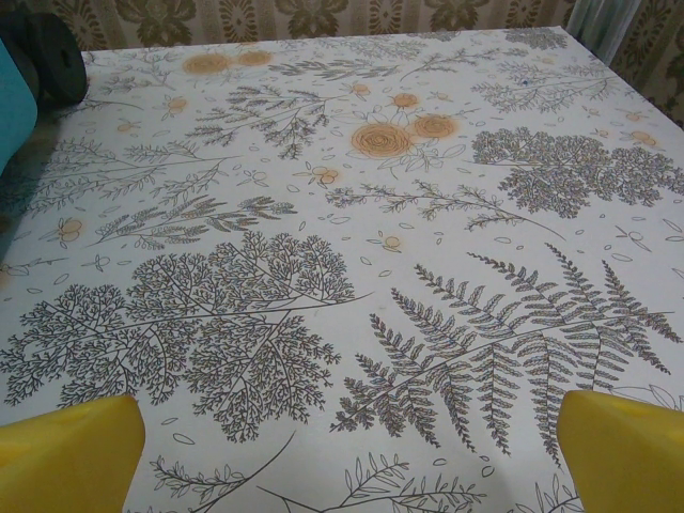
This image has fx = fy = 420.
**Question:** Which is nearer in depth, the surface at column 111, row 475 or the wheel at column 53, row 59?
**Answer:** the surface at column 111, row 475

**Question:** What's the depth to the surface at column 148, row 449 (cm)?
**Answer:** roughly 15 cm

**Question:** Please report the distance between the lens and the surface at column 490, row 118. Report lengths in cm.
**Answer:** roughly 30 cm

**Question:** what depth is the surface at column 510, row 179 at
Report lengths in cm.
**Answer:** roughly 25 cm

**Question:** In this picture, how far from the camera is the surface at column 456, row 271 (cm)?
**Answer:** roughly 21 cm

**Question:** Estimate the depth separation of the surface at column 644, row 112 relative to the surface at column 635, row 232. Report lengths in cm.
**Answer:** roughly 8 cm

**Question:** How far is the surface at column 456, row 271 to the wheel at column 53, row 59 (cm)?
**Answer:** roughly 30 cm

